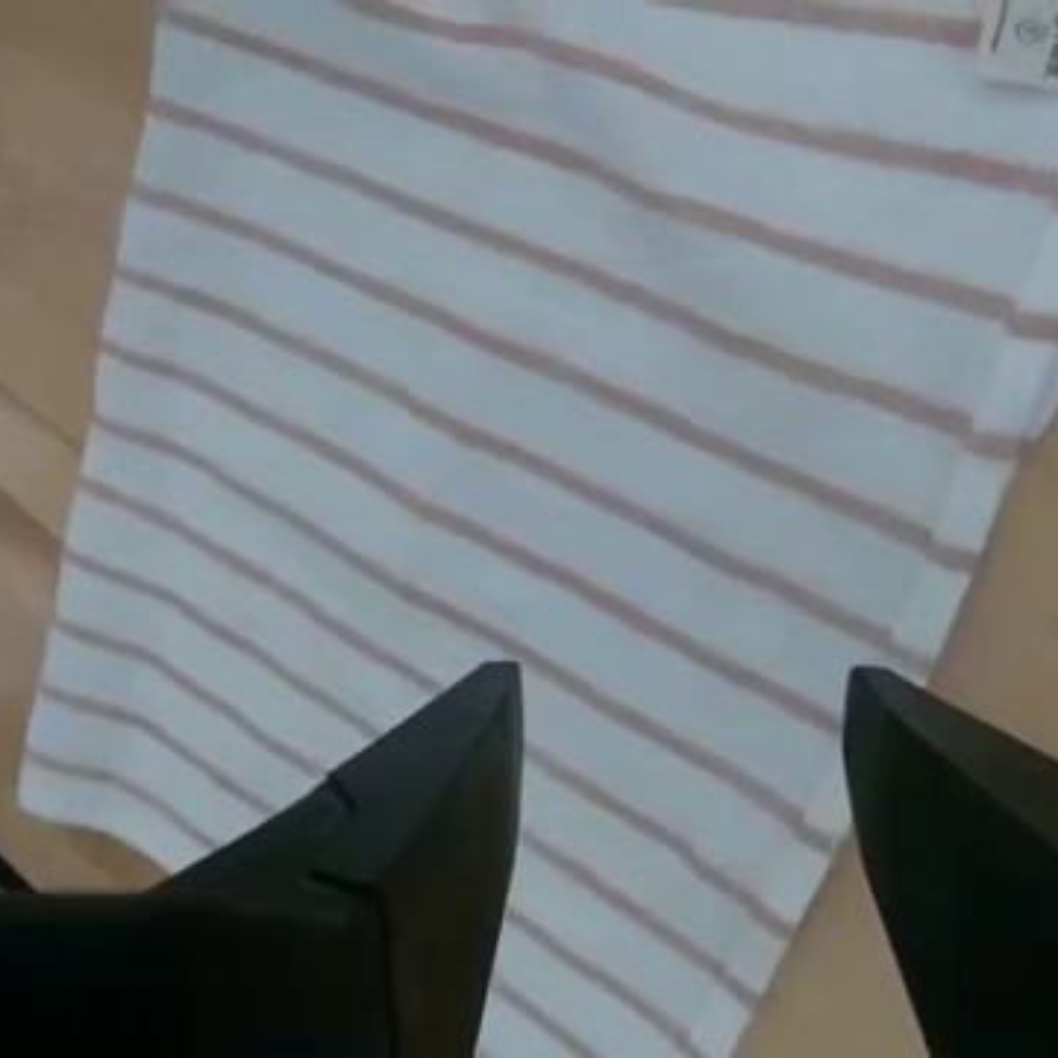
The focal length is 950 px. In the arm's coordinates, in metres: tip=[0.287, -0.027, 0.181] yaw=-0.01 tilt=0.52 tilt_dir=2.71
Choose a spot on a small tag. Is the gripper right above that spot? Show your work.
Small tag: at (1056, 45)
Going straight down, the gripper lands at: (933, 512)
Offset right in the image ≈ 0.024 m
Offset up in the image ≈ 0.123 m
Image right, in the arm's axes = (cos(yaw), sin(yaw)) = (cos(-0.01), sin(-0.01)) = (1.000, -0.010)
Image up, in the arm's axes = (-sin(yaw), cos(yaw)) = (0.010, 1.000)
Move = offset right × image right + offset up × image up = 0.024 × (1.000, -0.010) + 0.123 × (0.010, 1.000) = (0.025, 0.123) m
Target = tip + move = (0.287, -0.027) + (0.025, 0.123) = (0.312, 0.096) m
Distance to move = √(0.025² + 0.123²) = 0.126 m
Lined up (within 0.02 m)? 0.126 ≥ 0.02, so no
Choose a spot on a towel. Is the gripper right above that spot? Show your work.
Towel: at (618, 283)
Going straight down, the gripper lands at: (933, 512)
Offset right in the image ≈ -0.099 m
Offset up in the image ≈ 0.068 m
Image right, in the arm's axes = (cos(yaw), sin(yaw)) = (cos(-0.01), sin(-0.01)) = (1.000, -0.010)
Image up, in the arm's axes = (-sin(yaw), cos(yaw)) = (0.010, 1.000)
Move = offset right × image right + offset up × image up = -0.099 × (1.000, -0.010) + 0.068 × (0.010, 1.000) = (-0.098, 0.069) m
Target = tip + move = (0.287, -0.027) + (-0.098, 0.069) = (0.189, 0.042) m
Distance to move = √((-0.098)² + 0.069²) = 0.120 m
Lined up (within 0.02 m)? 0.120 ≥ 0.02, so no
